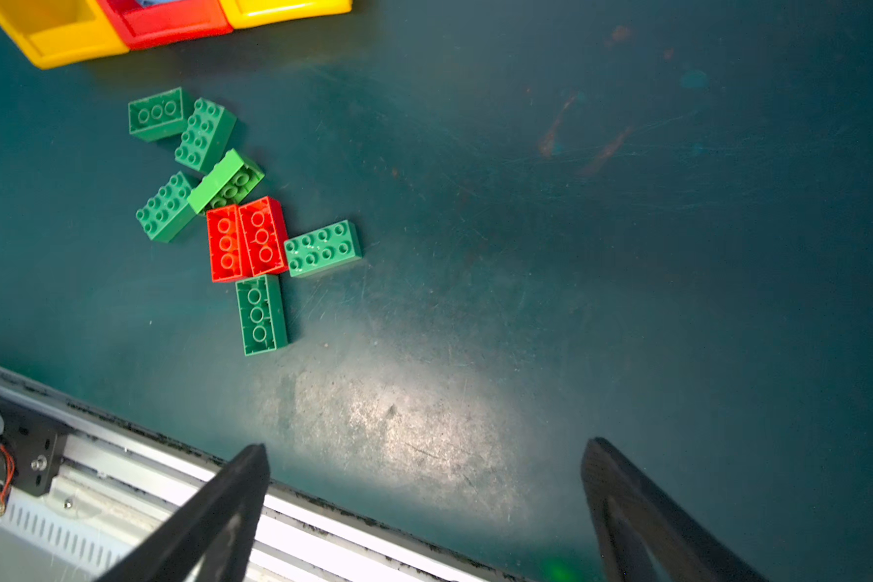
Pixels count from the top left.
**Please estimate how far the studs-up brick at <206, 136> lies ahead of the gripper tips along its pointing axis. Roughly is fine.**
29 cm

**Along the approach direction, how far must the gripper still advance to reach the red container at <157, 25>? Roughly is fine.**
33 cm

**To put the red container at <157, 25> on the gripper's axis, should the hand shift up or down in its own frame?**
up

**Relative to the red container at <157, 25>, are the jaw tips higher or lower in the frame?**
lower

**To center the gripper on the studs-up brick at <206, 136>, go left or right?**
left

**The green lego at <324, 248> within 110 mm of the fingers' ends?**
no

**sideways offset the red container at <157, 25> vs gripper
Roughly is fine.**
left: 25 cm

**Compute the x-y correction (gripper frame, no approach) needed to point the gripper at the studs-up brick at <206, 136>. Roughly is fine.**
left: 20 cm, up: 6 cm

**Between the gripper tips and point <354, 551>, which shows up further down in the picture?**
point <354, 551>

